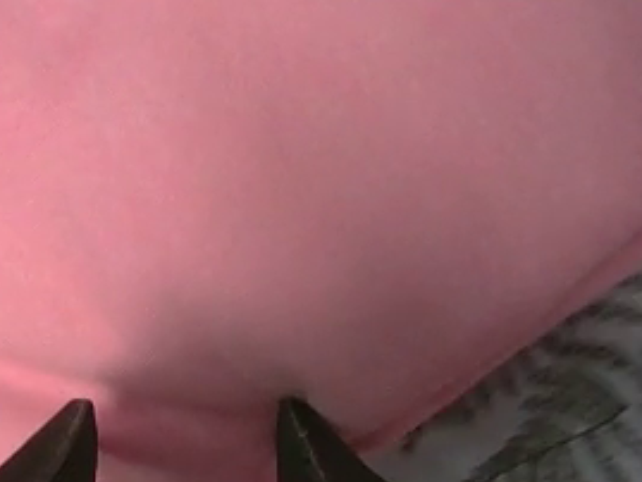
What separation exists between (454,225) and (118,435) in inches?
2.53

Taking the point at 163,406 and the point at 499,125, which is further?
the point at 163,406

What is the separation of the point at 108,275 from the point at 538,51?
7.1cm

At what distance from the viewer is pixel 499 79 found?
11.9cm

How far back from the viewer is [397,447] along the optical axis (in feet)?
0.480

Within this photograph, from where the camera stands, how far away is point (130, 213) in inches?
5.60

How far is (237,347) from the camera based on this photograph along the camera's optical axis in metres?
0.139

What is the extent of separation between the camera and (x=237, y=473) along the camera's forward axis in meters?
0.146

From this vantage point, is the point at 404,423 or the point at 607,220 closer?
the point at 607,220

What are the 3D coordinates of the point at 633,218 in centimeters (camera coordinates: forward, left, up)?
(11.7, -3.7, 0.2)

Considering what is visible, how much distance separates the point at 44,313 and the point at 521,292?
2.95 inches

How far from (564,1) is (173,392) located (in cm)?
7.8

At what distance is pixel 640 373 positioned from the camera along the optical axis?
0.125 meters

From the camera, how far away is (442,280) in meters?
0.127

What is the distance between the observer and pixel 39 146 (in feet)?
0.480

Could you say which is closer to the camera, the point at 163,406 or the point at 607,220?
the point at 607,220

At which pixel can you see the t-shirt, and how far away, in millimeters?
(266, 51), 131 millimeters

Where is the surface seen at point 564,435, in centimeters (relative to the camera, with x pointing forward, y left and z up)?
(13.2, -3.3, -2.7)
